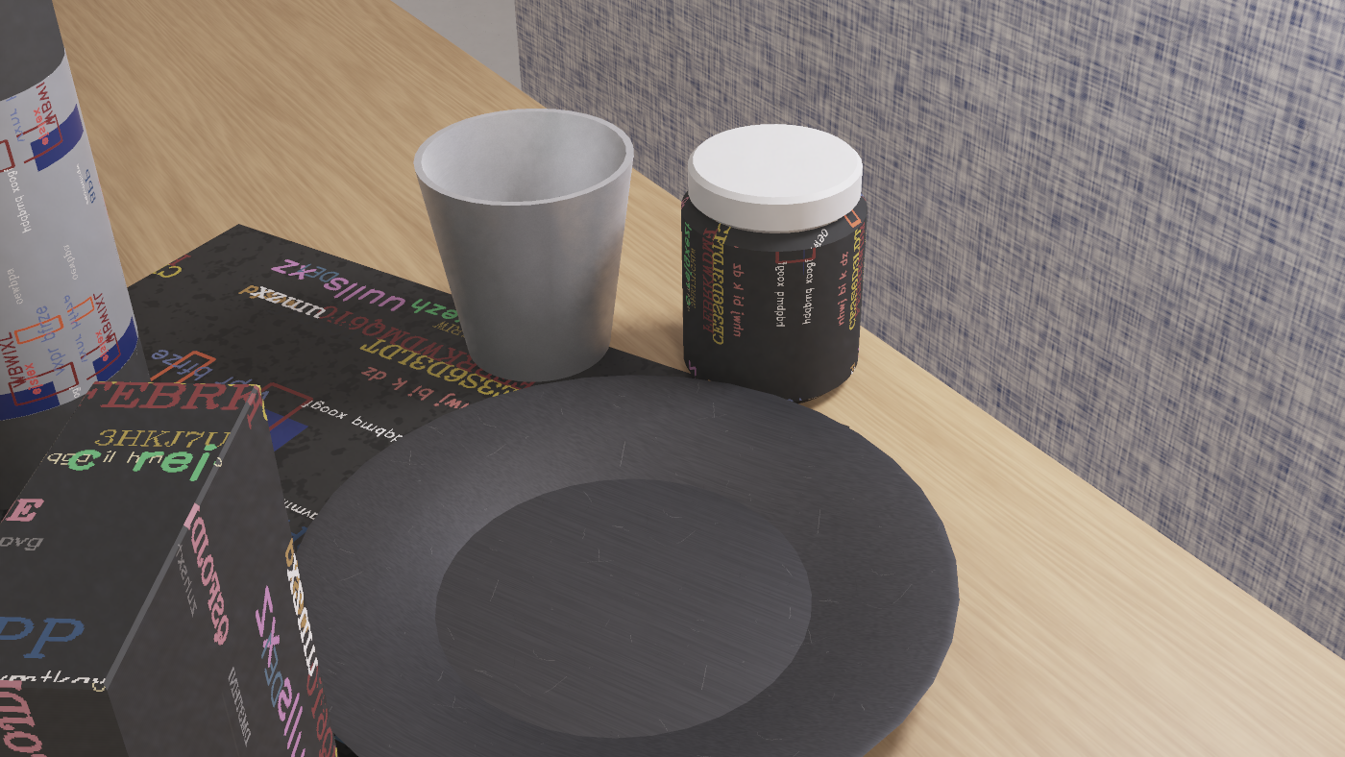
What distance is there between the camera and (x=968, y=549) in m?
0.529

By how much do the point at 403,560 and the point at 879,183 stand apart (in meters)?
0.638

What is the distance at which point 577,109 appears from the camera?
4.707 ft

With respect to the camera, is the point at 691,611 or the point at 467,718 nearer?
the point at 467,718

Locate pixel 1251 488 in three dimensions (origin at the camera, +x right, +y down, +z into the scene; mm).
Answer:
(334, 64, 867)

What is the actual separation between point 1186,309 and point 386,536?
20.93 inches

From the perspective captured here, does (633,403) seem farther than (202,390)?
Yes

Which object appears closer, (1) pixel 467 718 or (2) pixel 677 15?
(1) pixel 467 718

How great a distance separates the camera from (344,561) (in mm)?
507

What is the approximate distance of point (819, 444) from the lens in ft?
1.820

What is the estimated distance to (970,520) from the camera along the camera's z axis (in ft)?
1.781

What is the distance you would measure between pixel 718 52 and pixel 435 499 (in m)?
0.731

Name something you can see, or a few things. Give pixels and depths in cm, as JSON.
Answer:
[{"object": "jar", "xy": [773, 260], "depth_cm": 55.8}]

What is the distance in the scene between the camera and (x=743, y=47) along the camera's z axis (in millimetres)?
1162

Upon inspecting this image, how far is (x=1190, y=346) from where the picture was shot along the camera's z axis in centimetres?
87.1

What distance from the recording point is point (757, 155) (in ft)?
1.893

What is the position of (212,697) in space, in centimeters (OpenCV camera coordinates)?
(-9.3, 6.5, 30.5)

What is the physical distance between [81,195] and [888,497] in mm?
302
